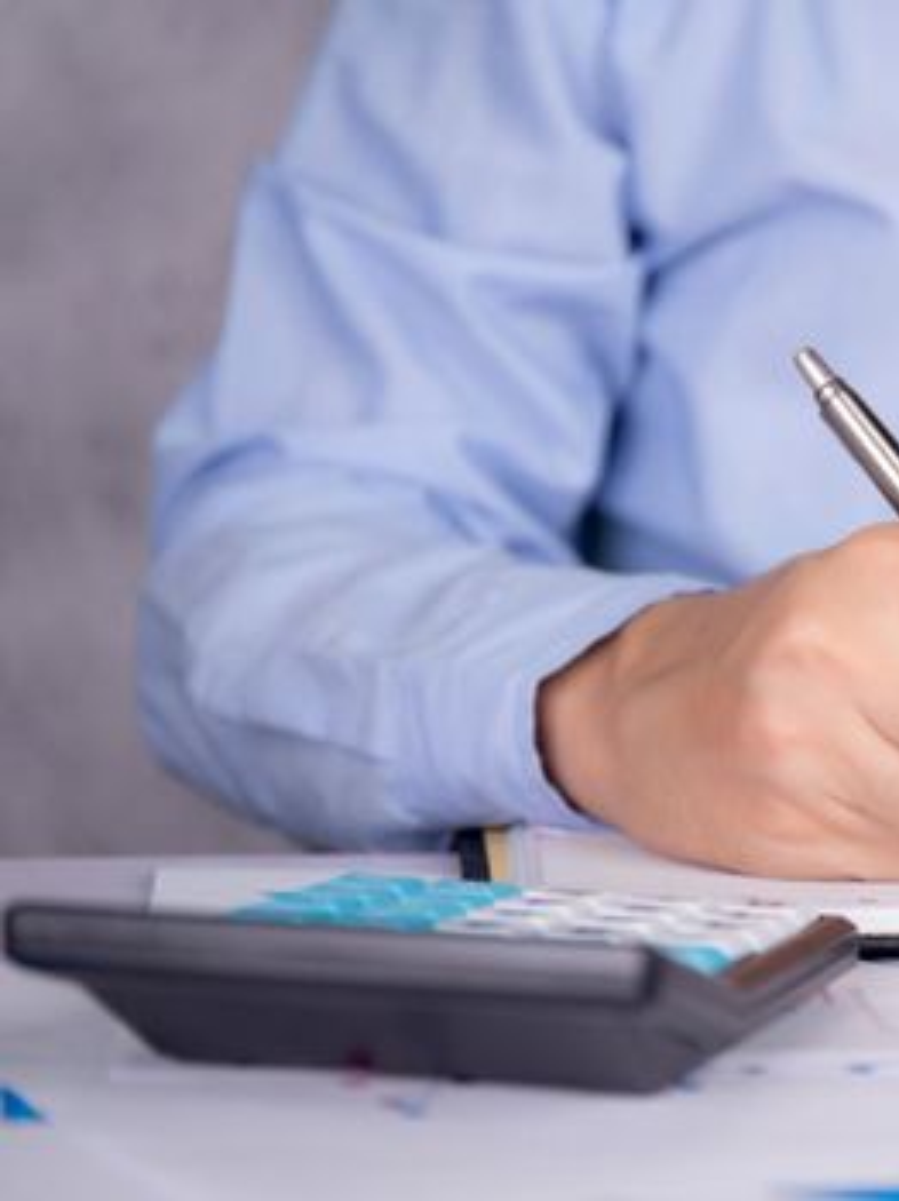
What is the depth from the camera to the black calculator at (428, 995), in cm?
69.8
